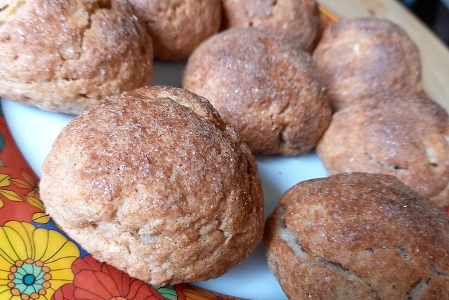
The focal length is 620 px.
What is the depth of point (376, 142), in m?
0.251
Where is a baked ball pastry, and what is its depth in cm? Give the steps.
Position in the image: (156, 186)
Opposite edges: (54, 145), (261, 229)
Apparent span = √((261 - 54)² + (229 - 145)²) = 223 px
Actual span ≈ 7.0 cm
Distance = focal length × actual span / apparent span = 620 × 7.0 / 223 = 19.5 cm
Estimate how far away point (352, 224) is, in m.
0.207
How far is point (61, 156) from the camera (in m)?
0.194
